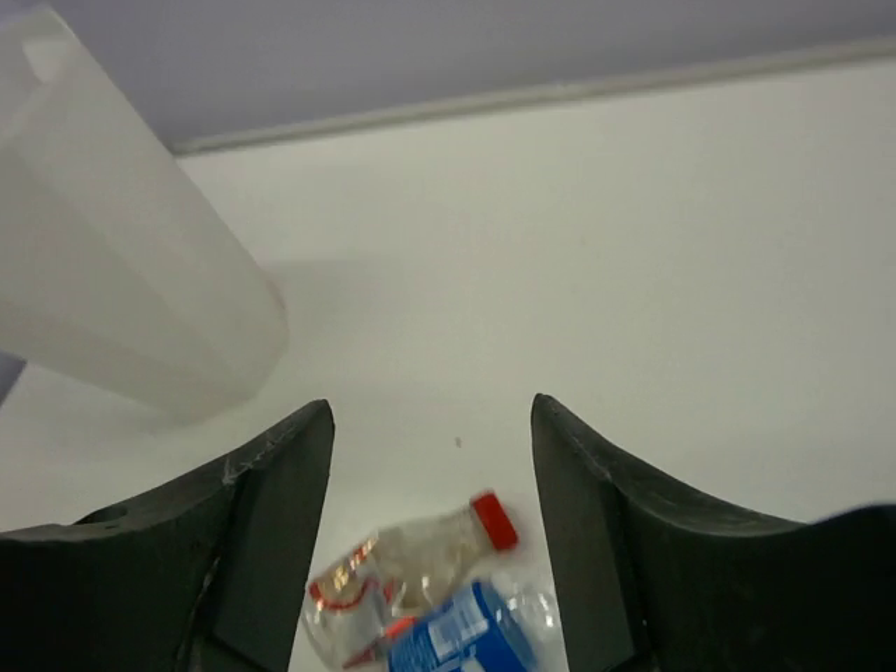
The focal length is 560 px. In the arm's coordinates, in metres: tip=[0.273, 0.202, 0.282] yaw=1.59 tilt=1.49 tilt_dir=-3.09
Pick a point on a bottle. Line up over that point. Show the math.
Bottle: at (409, 566)
Spot straight below the gripper: (583, 588)
Gap right in the picture ≈ -0.103 m
Gap up in the picture ≈ 0.014 m
Picture right, in the arm's axes = (cos(yaw), sin(yaw)) = (cos(1.59), sin(1.59)) = (-0.019, 1.000)
Picture up, in the arm's axes = (-sin(yaw), cos(yaw)) = (-1.000, -0.019)
Move = gap right × picture right + gap up × picture up = -0.103 × (-0.019, 1.000) + 0.014 × (-1.000, -0.019) = (-0.012, -0.103) m
Goal = tip + move = (0.273, 0.202) + (-0.012, -0.103) = (0.261, 0.099) m
Length of the move = √((-0.012)² + (-0.103)²) = 0.104 m
Lined up before moving (within 0.02 m)? 0.104 ≥ 0.02, so no
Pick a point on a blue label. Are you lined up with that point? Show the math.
Blue label: at (471, 636)
Spot straight below the gripper: (583, 588)
Gap right in the picture ≈ -0.056 m
Gap up in the picture ≈ -0.031 m
Picture right, in the arm's axes = (cos(yaw), sin(yaw)) = (cos(1.59), sin(1.59)) = (-0.019, 1.000)
Picture up, in the arm's axes = (-sin(yaw), cos(yaw)) = (-1.000, -0.019)
Move = gap right × picture right + gap up × picture up = -0.056 × (-0.019, 1.000) + (-0.031) × (-1.000, -0.019) = (0.032, -0.055) m
Goal = tip + move = (0.273, 0.202) + (0.032, -0.055) = (0.305, 0.147) m
Length of the move = √(0.032² + (-0.055)²) = 0.064 m
Lined up (within 0.02 m)? 0.064 ≥ 0.02, so no
